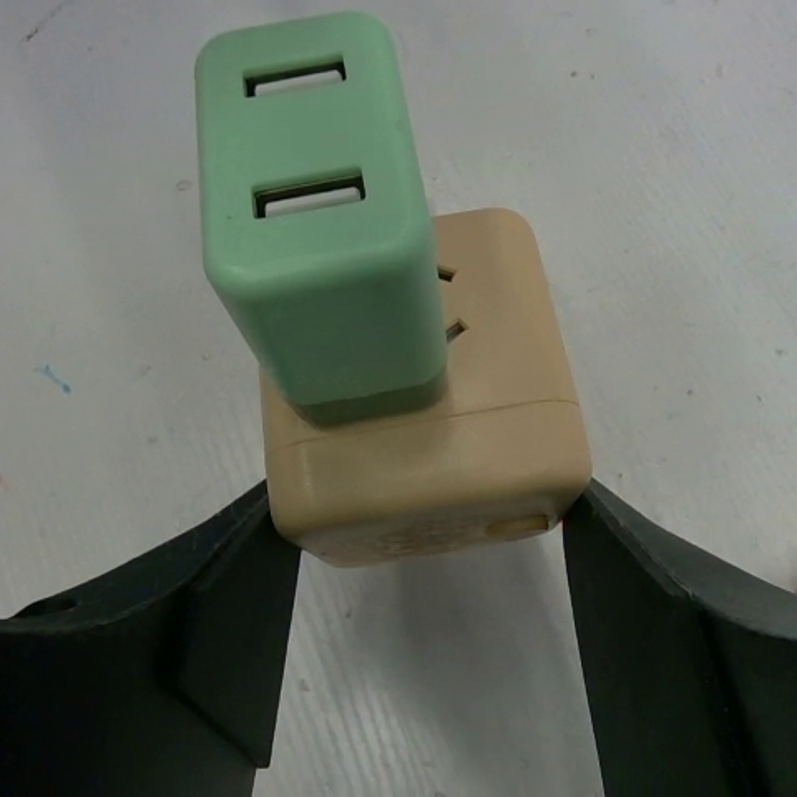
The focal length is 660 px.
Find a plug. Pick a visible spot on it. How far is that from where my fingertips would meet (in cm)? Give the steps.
Where the fingertips would meet: at (433, 487), depth: about 14.9 cm
Plug: at (317, 233), depth: about 7.1 cm
Forward = object depth - fingertip depth = 7.1 - 14.9 = -7.8 cm
Right of the fingertips: about -1.2 cm
Down from the fingertips: about -3.7 cm
Distance = sqrt(forward^2 + right^2 + down^2) = sqrt((-7.8)^2 + (-1.2)^2 + (-3.7)^2) = 8.7 cm
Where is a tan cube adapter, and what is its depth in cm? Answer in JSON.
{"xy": [487, 465], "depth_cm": 10.7}
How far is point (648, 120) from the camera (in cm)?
22.2
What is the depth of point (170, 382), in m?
0.215
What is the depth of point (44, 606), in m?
0.077
